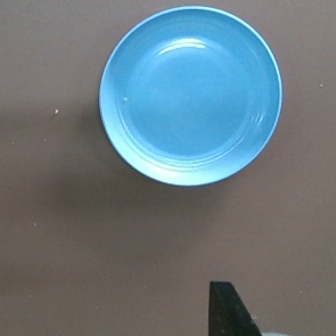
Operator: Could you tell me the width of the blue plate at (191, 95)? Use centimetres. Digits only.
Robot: 19.8
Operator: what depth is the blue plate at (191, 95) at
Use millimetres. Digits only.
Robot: 500
